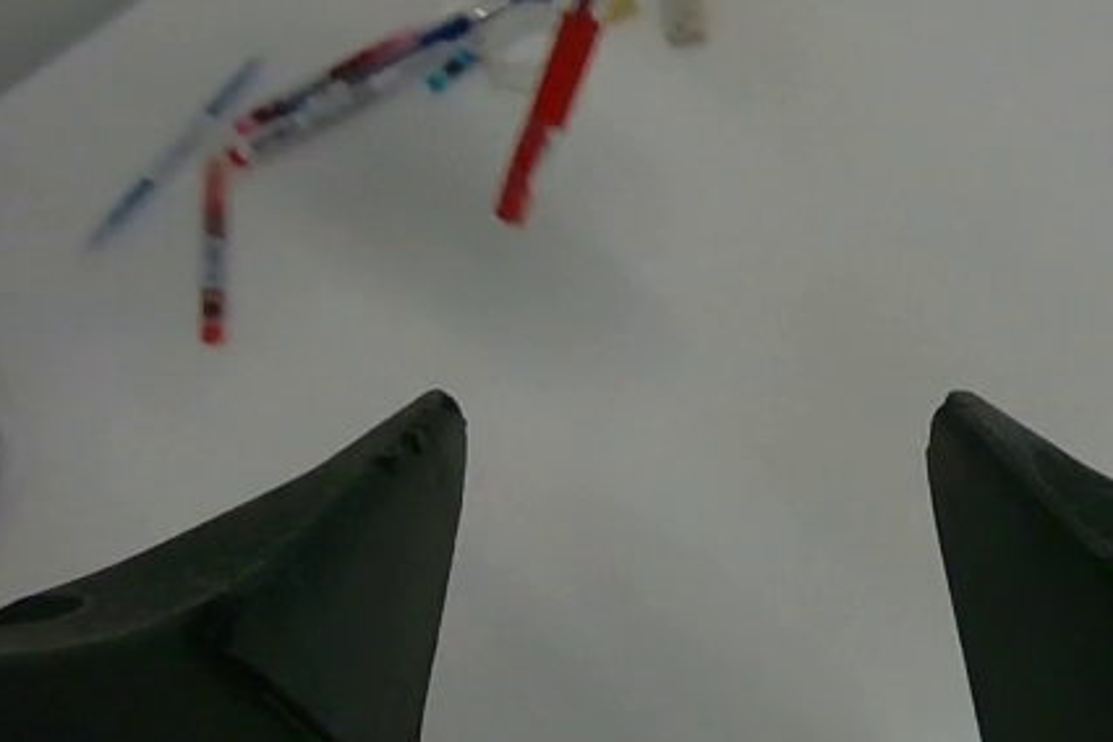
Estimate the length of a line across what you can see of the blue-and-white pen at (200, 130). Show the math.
Real span ≈ 13.6 cm
Edge pixels: (91, 250), (261, 65)
Span in pixels = √((261 - 91)² + (250 - 65)²) = 251 px
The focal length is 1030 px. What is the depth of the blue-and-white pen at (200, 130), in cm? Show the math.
Depth = focal length × real span / span in pixels = 1030 × 13.6 / 251 = 55.8 cm
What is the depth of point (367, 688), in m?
0.105
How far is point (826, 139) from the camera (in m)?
0.504
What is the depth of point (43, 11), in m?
0.683
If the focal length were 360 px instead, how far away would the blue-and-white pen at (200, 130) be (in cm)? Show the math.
Depth = focal length × real span / span in pixels = 360 × 13.6 / 251 = 19.5 cm
